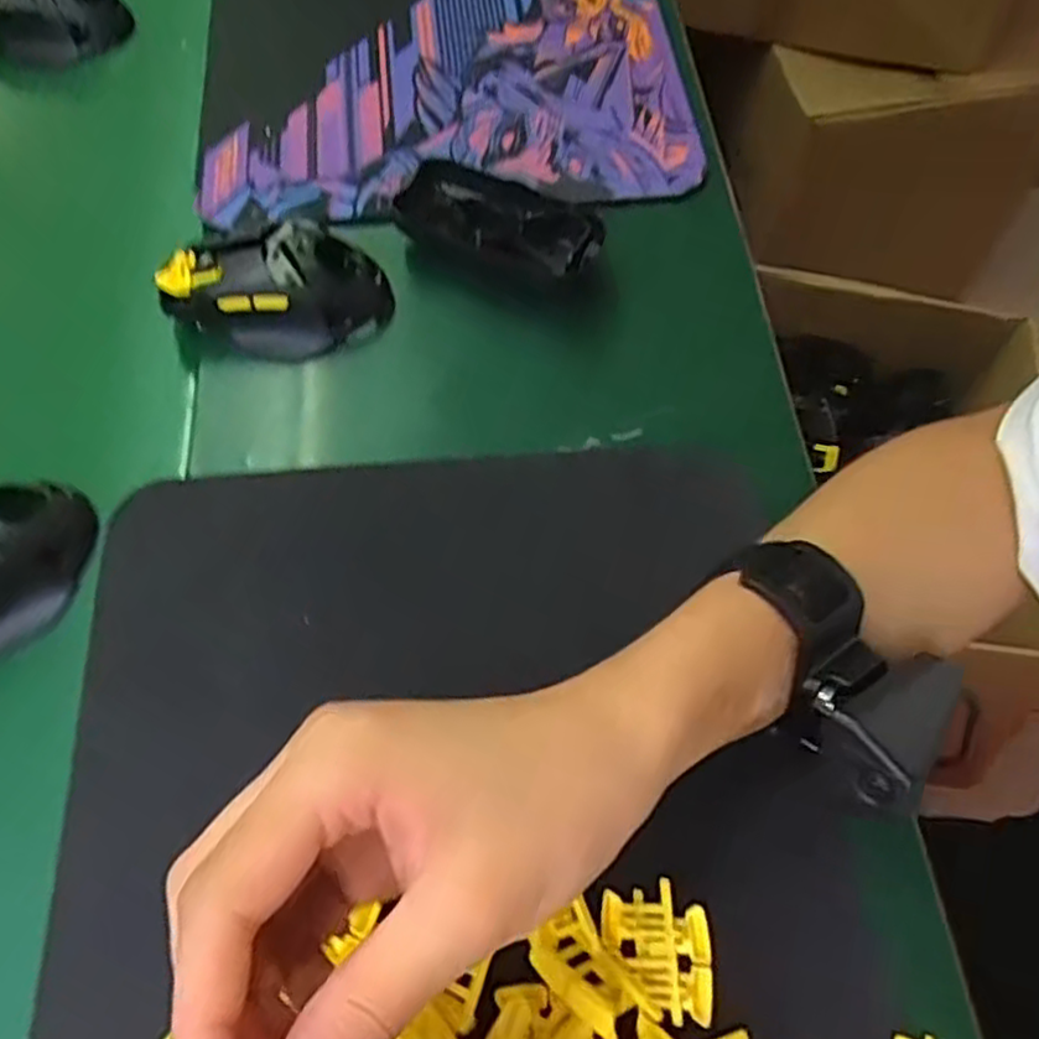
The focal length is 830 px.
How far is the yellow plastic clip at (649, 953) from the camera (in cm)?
29.1
